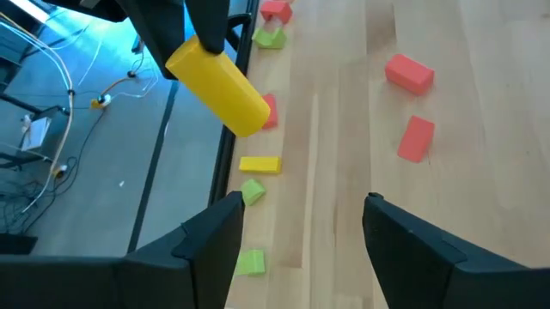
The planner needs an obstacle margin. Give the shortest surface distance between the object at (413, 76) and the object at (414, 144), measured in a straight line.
55 mm

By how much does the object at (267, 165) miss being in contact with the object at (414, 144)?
174 mm

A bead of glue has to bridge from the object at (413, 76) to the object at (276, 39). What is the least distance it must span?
231 mm

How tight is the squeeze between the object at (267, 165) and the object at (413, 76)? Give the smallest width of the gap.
204 mm

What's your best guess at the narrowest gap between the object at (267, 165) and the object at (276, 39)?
244 mm

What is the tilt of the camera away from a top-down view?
36 degrees

